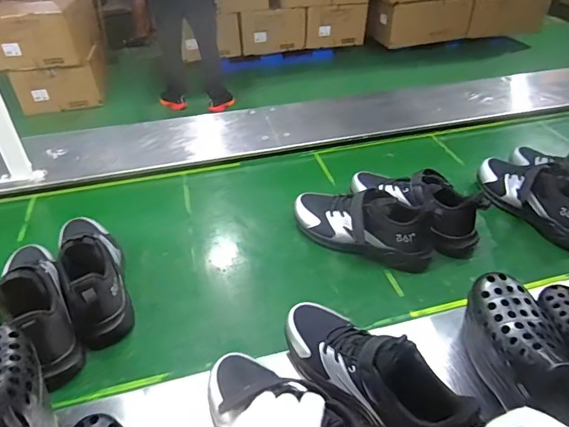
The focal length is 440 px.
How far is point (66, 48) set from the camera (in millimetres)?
2523

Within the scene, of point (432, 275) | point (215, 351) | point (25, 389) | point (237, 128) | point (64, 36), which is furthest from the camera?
point (64, 36)

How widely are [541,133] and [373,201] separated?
651 mm

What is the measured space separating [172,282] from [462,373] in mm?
492

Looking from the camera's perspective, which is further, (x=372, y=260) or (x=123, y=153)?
(x=123, y=153)

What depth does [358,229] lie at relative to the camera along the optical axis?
764 mm

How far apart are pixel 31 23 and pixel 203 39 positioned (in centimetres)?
93.1

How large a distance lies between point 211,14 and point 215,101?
1.701 feet

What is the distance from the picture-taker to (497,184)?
0.92 metres

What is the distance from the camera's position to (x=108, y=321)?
2.176ft

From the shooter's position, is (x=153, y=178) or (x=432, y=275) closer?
(x=432, y=275)

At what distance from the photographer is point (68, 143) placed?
43.50 inches

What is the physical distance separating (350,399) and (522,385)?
0.20 m

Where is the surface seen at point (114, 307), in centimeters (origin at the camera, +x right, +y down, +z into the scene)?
(-26.1, 14.4, 67.3)

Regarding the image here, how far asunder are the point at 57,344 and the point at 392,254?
546 millimetres

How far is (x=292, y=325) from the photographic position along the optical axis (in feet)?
2.00

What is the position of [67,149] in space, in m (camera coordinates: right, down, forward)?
(-0.538, -0.159, 1.082)

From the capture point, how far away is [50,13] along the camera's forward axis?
2391 mm

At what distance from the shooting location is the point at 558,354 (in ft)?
1.53

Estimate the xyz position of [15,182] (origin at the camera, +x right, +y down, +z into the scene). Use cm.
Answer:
(-60.2, -6.9, 97.8)

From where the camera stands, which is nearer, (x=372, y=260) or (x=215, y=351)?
(x=215, y=351)

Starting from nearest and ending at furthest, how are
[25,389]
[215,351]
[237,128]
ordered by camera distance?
[25,389]
[215,351]
[237,128]

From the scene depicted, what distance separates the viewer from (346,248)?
83.1cm
